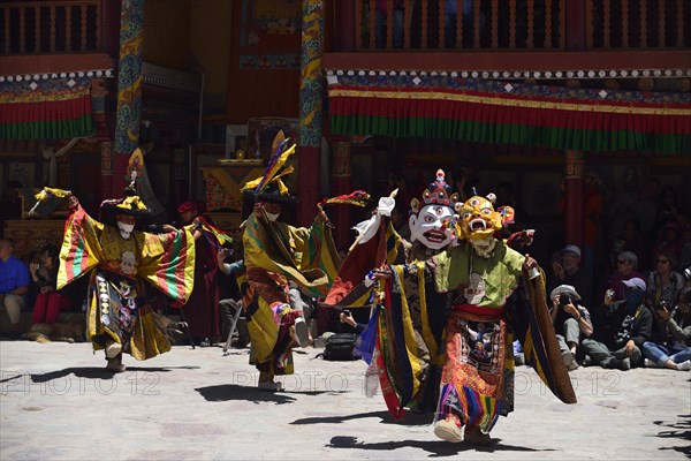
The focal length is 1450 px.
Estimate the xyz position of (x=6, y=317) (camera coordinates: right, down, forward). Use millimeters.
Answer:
(-3792, 972, 16203)

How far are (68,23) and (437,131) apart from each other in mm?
4694

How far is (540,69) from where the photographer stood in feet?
52.0

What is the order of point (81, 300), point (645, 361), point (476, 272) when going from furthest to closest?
point (81, 300) → point (645, 361) → point (476, 272)

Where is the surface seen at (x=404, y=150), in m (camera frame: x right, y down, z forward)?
(0.76, -1.03, 18.59)

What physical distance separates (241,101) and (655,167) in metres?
5.28

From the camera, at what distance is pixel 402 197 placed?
1672cm

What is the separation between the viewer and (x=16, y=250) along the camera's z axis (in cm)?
1711

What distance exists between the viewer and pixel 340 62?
52.3ft

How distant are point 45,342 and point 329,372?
359 centimetres

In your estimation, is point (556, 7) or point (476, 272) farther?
point (556, 7)

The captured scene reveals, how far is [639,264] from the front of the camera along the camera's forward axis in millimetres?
16312

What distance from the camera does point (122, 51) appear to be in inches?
654

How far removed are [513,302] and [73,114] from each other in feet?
26.4

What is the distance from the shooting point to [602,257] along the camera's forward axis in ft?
59.1

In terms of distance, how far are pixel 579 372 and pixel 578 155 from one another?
329 cm

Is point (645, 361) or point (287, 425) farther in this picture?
point (645, 361)

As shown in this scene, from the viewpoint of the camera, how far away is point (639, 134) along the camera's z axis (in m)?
15.8

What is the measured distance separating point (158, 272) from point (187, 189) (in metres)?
5.57

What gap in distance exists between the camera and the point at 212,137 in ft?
63.1

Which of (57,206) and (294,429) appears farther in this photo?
(57,206)

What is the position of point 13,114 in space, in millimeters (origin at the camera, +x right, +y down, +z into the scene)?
(-3909, -1362, 17047)

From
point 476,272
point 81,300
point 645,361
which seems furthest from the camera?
point 81,300
